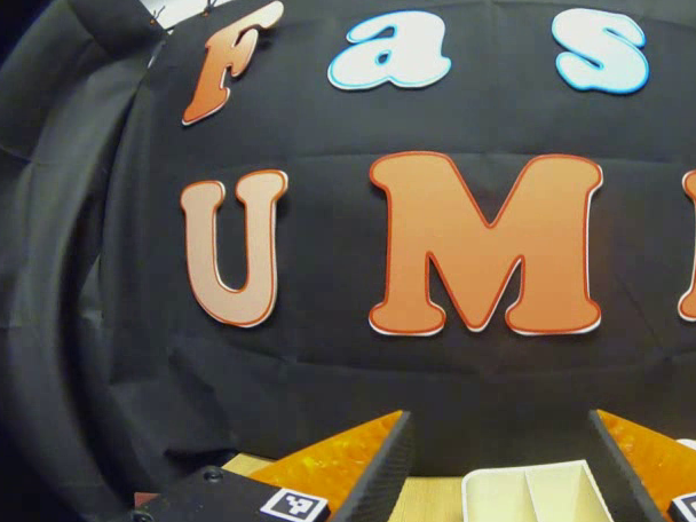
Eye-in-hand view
1. Of the spot at (x=439, y=23) and the spot at (x=675, y=429), which one is farther from the camera? Answer in a sentence.
The farther one is the spot at (x=439, y=23).
2. How much is the distance from the spot at (x=387, y=244) to the spot at (x=394, y=156)? In millimetres, please. Answer in a sentence.
My estimate is 138 mm.
3. Where along the depth axis is the spot at (x=394, y=156), counting from the camera? In millimetres, please. Tell me briefly.
Somewhere near 488 mm.
